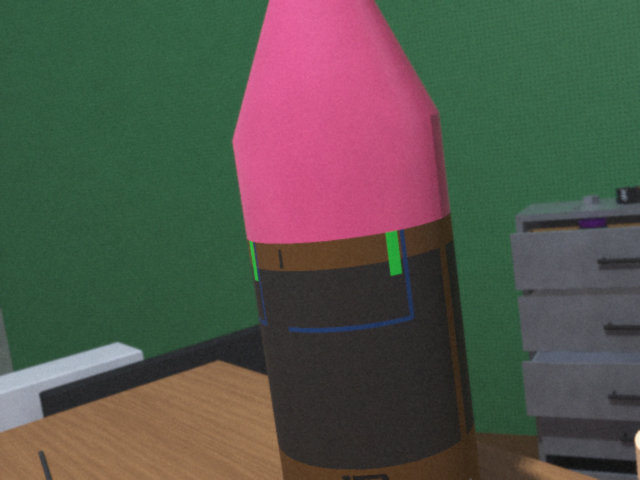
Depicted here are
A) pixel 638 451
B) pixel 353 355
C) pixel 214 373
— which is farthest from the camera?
pixel 214 373

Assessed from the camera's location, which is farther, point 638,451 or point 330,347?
point 330,347

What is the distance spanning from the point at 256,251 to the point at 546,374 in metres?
1.763

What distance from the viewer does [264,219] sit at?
0.274 meters

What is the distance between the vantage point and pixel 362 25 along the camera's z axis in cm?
27.0

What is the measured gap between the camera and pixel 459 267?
2.637m

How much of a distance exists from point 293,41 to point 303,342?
4.00 inches

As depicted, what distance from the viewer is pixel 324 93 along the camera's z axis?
0.260 metres

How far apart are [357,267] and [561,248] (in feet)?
5.542

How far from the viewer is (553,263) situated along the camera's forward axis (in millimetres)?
1876

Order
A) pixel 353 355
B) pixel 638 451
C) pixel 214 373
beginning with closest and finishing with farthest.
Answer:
1. pixel 638 451
2. pixel 353 355
3. pixel 214 373

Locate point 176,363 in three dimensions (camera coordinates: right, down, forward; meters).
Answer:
(-0.285, 0.246, 1.595)

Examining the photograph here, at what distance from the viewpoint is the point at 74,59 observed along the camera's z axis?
125.74 inches

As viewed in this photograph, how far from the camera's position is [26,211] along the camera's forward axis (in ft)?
11.402

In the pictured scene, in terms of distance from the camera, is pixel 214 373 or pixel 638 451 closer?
pixel 638 451

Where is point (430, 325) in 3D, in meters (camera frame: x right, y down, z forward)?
(0.038, 0.029, 0.274)

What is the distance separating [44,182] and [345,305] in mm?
3353

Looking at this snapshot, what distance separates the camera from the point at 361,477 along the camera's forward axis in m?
0.275

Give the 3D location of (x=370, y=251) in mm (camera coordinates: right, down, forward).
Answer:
(17, 4, 263)

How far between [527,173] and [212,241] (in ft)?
4.009

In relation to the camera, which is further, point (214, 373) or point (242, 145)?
point (214, 373)

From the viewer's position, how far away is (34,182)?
3.421 metres

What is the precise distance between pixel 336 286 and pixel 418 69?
2392 millimetres
